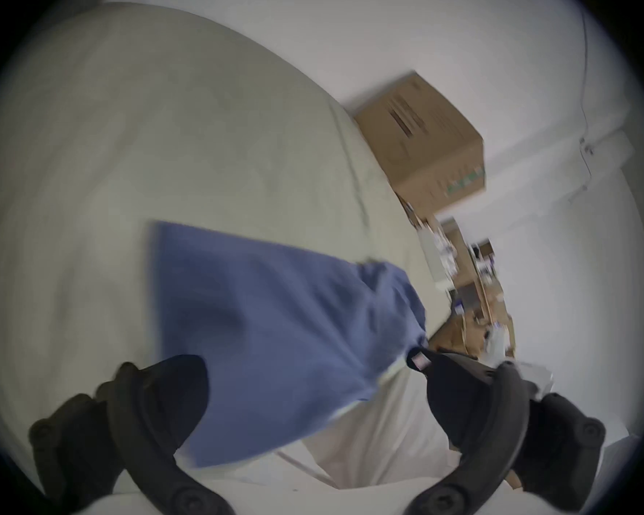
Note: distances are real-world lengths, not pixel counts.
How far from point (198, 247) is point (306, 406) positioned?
16.9cm

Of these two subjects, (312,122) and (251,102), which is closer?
(251,102)

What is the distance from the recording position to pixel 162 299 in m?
0.11

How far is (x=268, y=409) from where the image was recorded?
0.13 meters

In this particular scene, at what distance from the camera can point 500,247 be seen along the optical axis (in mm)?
2157

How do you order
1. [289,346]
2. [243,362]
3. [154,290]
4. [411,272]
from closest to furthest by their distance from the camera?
[154,290], [243,362], [289,346], [411,272]

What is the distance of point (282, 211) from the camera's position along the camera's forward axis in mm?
248

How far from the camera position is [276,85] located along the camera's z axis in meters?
0.42

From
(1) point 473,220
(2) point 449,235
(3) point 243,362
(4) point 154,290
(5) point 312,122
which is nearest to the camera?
(4) point 154,290

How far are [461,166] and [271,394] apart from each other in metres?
1.09

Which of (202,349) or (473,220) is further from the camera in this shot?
(473,220)

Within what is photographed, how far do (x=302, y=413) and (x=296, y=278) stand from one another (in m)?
0.13

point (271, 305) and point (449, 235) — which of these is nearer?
point (271, 305)

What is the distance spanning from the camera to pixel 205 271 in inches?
5.75

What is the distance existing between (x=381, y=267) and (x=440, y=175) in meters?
0.77

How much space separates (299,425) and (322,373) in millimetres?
56

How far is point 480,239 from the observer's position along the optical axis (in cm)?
234.3

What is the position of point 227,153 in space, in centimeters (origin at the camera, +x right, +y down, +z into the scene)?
(-11.2, -12.6, 21.2)

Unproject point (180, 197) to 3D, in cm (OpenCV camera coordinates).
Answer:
(-12.5, -5.5, 15.1)

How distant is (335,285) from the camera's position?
0.25 m

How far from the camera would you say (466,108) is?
3.302ft

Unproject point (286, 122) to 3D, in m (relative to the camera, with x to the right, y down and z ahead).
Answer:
(-0.070, -0.275, 0.359)

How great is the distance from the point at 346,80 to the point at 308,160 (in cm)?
92.1
